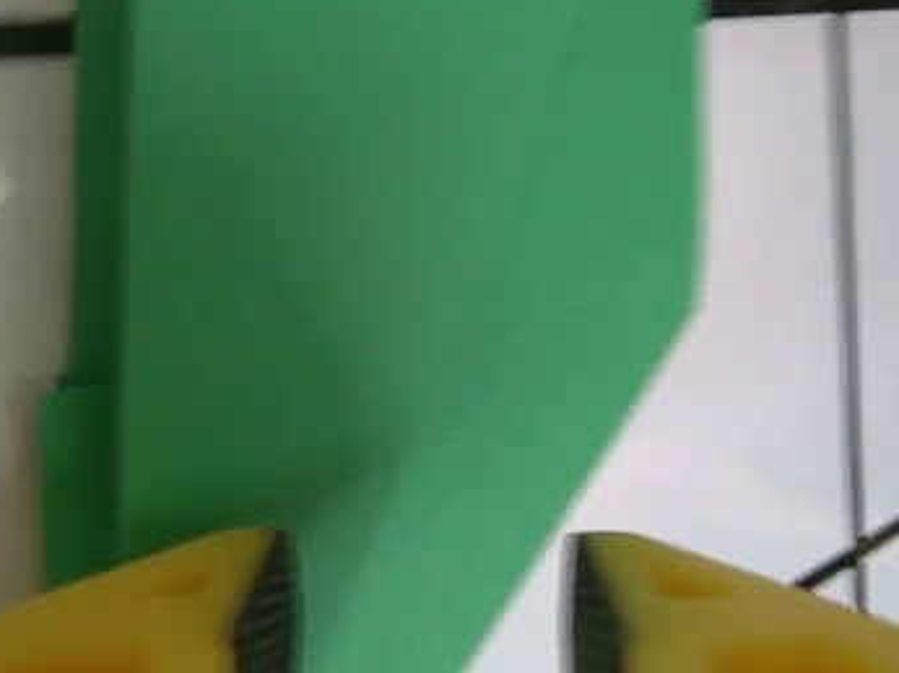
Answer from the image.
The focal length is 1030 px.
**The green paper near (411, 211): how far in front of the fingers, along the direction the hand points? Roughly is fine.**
4 cm forward.

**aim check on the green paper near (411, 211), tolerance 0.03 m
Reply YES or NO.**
YES

